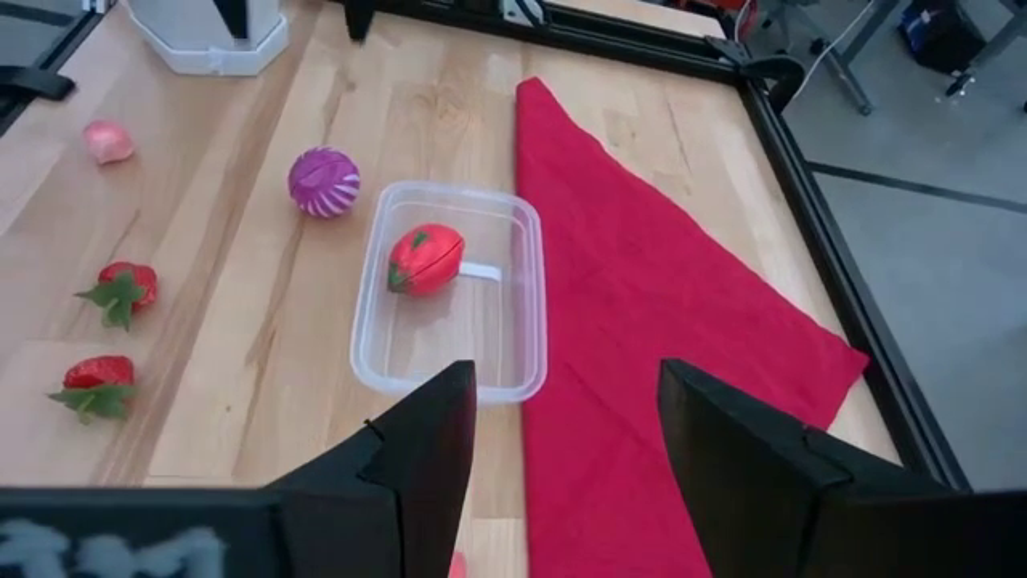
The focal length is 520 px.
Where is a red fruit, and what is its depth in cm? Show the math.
Position in the image: (426, 256)
Opposite edges: (418, 295), (432, 224)
Size in the image = √((432 - 418)² + (295 - 224)²) = 72 px
Physical size ≈ 5.3 cm
Depth = focal length × physical size / size in the image = 520 × 5.3 / 72 = 38.3 cm
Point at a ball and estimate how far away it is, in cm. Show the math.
Position in the image: (323, 174)
Opposite edges: (289, 183), (358, 183)
Size in the image = 358 - 289 = 69 px
Physical size ≈ 5.2 cm
Depth = focal length × physical size / size in the image = 520 × 5.2 / 69 = 39.2 cm
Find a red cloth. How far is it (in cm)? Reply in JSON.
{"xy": [653, 296], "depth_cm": 45.0}
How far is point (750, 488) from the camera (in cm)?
7.0
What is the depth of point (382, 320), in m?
0.378
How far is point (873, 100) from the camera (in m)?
2.818
